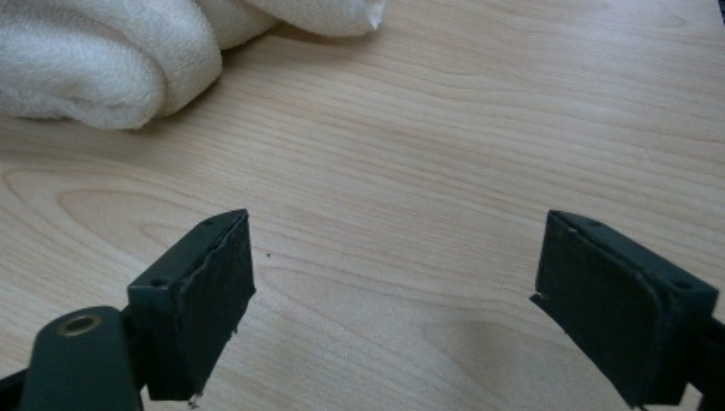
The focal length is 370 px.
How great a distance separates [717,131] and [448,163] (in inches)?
4.97

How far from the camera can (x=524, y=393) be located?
11.0 centimetres

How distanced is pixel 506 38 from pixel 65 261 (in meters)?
0.225

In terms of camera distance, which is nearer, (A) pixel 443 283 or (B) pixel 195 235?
(B) pixel 195 235

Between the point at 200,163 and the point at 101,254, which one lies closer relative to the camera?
the point at 101,254

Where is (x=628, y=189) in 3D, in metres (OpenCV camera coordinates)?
(0.108, -0.006, 0.150)

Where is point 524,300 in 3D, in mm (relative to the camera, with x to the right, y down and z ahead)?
(55, 32, 125)

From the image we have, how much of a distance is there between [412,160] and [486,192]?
0.032 metres

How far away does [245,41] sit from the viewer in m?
0.196

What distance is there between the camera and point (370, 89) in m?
0.178

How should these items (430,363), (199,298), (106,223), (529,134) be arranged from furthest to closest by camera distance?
(529,134) → (106,223) → (430,363) → (199,298)

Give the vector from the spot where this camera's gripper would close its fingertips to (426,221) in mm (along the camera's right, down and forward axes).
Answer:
(16, 0, 28)

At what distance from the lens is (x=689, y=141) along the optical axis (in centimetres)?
16.4

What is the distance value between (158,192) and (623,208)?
0.183 meters

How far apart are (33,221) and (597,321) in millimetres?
181

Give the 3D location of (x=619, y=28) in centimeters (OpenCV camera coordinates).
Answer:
(14.5, -10.0, 20.8)

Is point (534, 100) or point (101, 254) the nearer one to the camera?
point (101, 254)

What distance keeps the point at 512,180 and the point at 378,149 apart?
5.6cm

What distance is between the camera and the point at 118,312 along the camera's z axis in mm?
65

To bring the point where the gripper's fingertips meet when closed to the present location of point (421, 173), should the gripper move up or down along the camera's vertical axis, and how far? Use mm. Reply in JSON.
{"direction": "up", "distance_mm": 19}

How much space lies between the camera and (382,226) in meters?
0.139

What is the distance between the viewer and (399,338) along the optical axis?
0.118 meters

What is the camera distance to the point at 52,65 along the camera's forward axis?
136 mm

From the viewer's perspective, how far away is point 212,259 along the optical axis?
75 millimetres

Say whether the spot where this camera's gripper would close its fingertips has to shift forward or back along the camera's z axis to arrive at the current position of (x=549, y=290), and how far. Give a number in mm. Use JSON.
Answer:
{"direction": "back", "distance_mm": 27}

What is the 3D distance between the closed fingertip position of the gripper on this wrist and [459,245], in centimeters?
3.6

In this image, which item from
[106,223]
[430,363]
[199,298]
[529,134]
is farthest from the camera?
[529,134]
